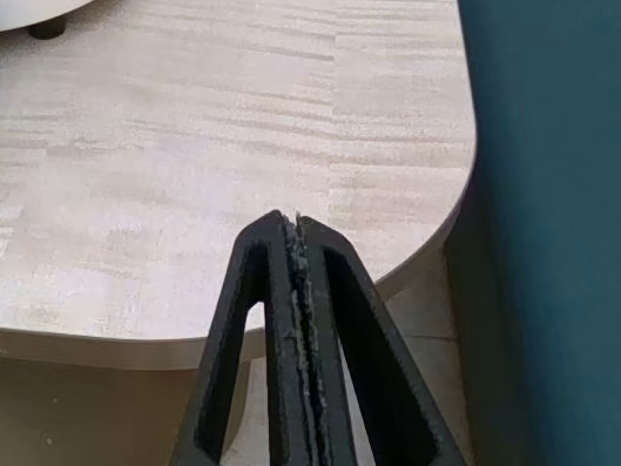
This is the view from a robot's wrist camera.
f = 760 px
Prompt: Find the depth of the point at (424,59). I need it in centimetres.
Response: 41.5cm.

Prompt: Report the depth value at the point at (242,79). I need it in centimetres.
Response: 39.3cm.

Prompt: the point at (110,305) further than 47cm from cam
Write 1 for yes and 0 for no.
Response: 0

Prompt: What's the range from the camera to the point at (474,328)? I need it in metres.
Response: 0.867m.

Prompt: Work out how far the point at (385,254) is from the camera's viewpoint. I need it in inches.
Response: 12.5in.

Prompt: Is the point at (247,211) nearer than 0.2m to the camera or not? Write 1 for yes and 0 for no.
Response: 0

